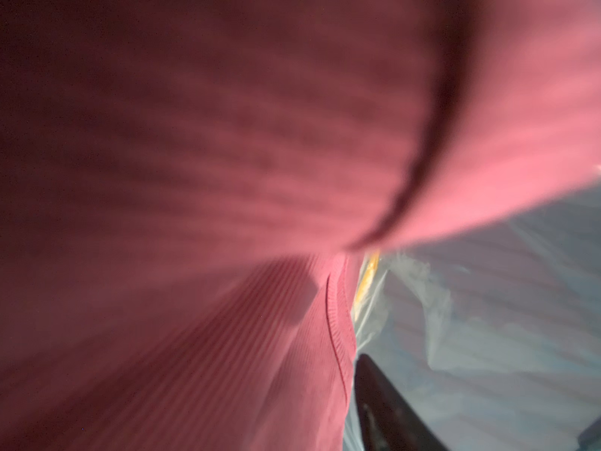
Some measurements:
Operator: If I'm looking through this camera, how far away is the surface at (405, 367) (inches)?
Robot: 22.6 in
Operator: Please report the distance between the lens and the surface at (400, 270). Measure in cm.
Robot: 64.3 cm
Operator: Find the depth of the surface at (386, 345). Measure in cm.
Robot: 59.4 cm
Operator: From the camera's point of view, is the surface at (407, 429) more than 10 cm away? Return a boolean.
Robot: false
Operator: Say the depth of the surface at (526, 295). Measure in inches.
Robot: 22.3 in
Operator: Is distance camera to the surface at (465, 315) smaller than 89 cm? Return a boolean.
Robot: true
